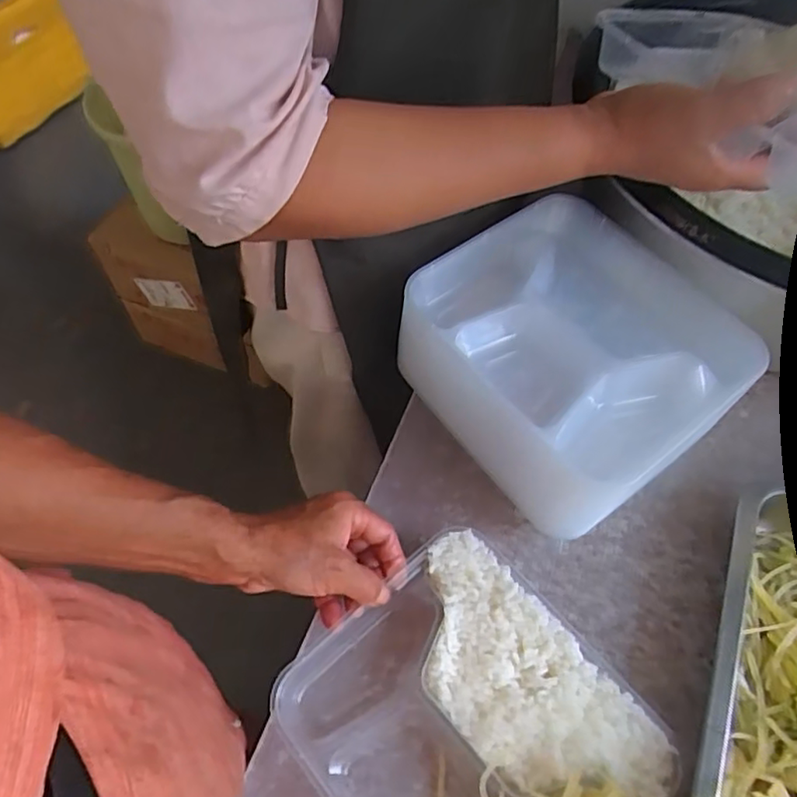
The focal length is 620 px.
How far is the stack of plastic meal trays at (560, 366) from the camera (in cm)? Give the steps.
Edges: (475, 237), (675, 460)
Real size ≈ 23.0 cm
Size in pixels = √((675 - 475)² + (460 - 237)²) = 300 px
Distance from the camera = focal length · real size / size in pixels = 620 · 23.0 / 300 = 47.5 cm
